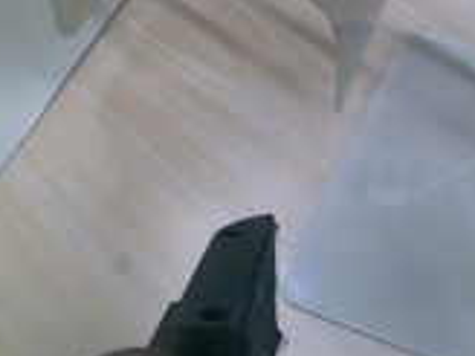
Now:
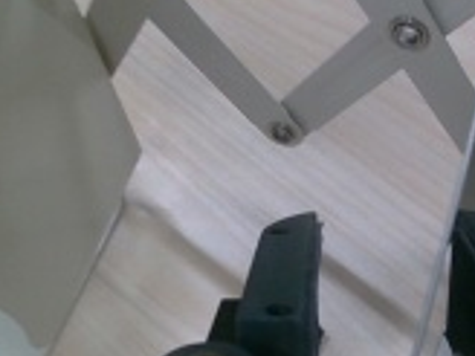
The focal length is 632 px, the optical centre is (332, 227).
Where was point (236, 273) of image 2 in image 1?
[226, 26]
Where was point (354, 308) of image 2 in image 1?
[320, 51]
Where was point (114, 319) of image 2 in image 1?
[126, 51]
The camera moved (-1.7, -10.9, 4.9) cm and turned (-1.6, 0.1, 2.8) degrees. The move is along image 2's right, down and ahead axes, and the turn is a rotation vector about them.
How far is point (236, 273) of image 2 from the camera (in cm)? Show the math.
In image 1: (226, 26)
Lens distortion: small
Without the rotation = (226, 26) rotated by (1.6, -0.1, -2.8) degrees = (214, 12)
Shift in y = 12 − 273 = -261 px
Pixels from centre = 12 − 227 = -215 px
Depth = (focal length × move down − pixels from centre × move ahead) ÷ shift = (632 × (-10.9) − (-215) × 4.9) ÷ (-261) = (-6888.8 − (-1053.5)) ÷ (-261) = -5835.3 ÷ (-261) = 22.4 cm
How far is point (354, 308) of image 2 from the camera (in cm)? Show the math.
In image 1: (320, 51)
Lens distortion: small
Without the rotation = (320, 51) rotated by (1.6, -0.1, -2.8) degrees = (310, 33)
Shift in y = 33 − 308 = -275 px
Pixels from centre = 33 − 227 = -194 px
Depth = (focal length × move down − pixels from centre × move ahead) ÷ shift = (632 × (-10.9) − (-194) × 4.9) ÷ (-275) = (-6888.8 − (-950.6)) ÷ (-275) = -5938.2 ÷ (-275) = 21.6 cm
